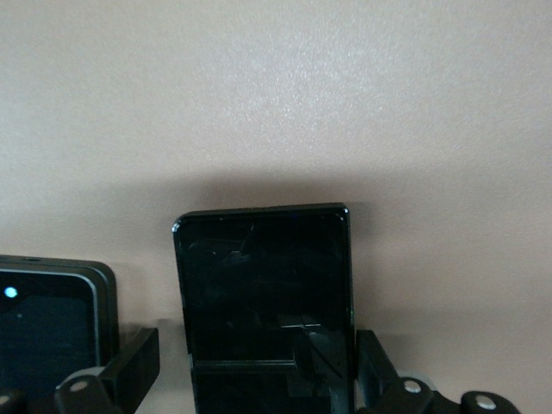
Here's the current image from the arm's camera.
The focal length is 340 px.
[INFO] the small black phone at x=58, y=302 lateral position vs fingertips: left 8.2 cm
